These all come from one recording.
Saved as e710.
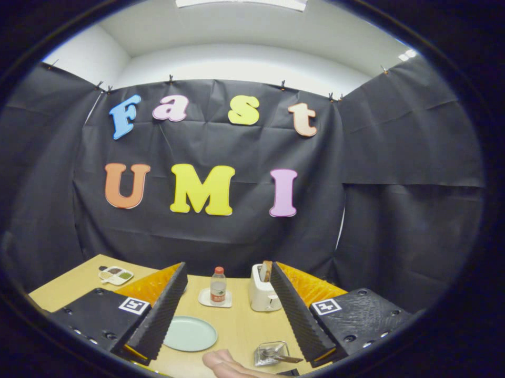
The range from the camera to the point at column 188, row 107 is 36 inches.
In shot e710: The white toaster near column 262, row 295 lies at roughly 19 inches from the camera.
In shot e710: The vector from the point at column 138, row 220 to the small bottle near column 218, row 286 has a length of 26 inches.
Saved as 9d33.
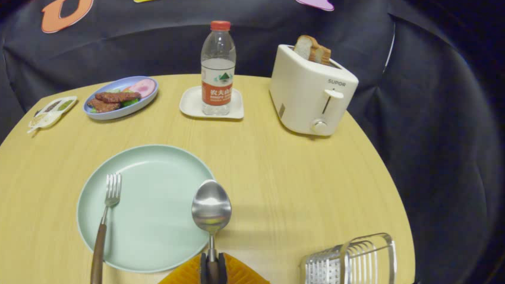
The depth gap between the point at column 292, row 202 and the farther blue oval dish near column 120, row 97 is 4 inches.
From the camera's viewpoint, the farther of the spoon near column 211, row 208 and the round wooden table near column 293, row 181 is the round wooden table.
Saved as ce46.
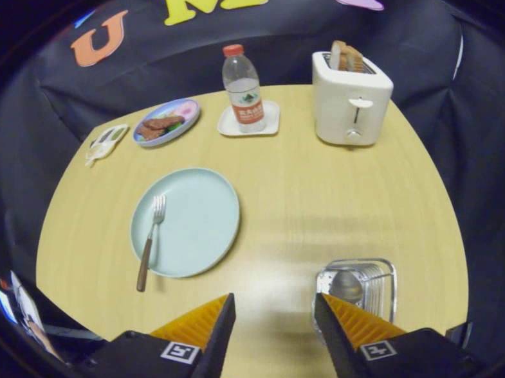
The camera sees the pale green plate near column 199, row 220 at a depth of 13 inches.
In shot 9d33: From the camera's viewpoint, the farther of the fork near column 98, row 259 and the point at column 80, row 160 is the point at column 80, row 160.
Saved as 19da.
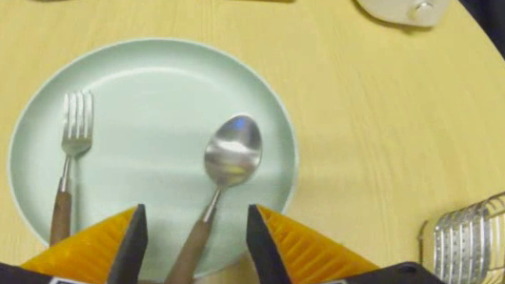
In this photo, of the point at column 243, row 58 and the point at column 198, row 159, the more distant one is the point at column 243, row 58.
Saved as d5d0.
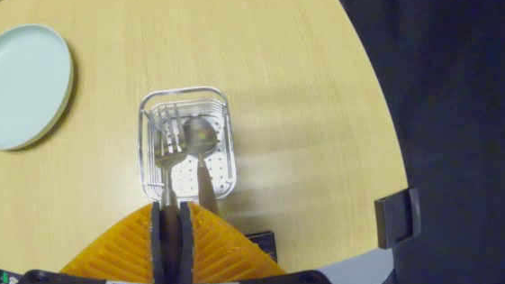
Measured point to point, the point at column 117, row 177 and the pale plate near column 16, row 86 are 9 inches apart.
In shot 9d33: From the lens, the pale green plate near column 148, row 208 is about 9 inches away.
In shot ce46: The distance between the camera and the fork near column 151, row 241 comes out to 12 inches.
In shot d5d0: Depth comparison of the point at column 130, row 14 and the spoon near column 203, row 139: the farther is the point at column 130, row 14.
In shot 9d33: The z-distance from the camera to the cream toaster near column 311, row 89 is 13 inches.
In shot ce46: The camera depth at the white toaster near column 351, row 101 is 11 inches.
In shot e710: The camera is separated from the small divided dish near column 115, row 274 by 20 inches.
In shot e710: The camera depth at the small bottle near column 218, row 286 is 20 inches.
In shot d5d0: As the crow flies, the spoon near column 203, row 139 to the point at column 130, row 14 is 10 inches.
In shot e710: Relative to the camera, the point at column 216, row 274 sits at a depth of 20 inches.
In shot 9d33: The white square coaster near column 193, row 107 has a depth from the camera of 16 inches.
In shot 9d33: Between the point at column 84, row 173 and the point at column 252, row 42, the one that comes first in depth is the point at column 84, row 173.
